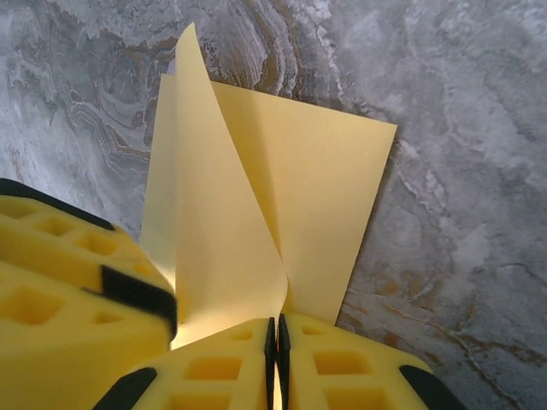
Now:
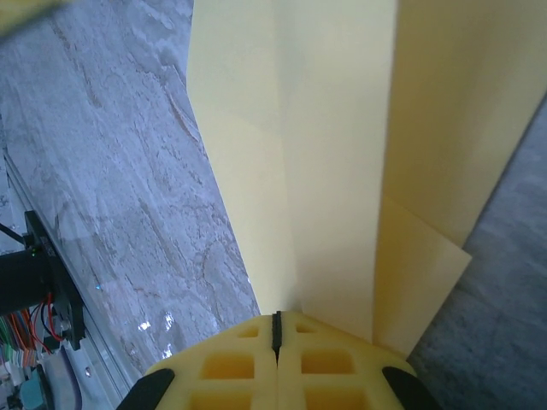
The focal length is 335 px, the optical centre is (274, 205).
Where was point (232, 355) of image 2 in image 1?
moved
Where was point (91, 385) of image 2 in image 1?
out of view
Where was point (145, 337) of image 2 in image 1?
out of view
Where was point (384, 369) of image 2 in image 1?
on the gripper
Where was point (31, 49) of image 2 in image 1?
out of view
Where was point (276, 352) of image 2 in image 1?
on the gripper
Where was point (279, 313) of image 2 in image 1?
on the gripper
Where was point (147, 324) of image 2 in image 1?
out of view
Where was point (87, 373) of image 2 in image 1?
out of view
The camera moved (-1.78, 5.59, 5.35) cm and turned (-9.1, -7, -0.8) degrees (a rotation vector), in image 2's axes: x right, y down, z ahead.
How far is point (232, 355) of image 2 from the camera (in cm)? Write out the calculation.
In image 1: it moved, so can't triangulate
Depth by eye ≈ 7.1 cm
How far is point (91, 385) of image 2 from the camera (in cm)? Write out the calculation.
In image 1: out of view, so can't triangulate
Depth by eye ≈ 34.0 cm
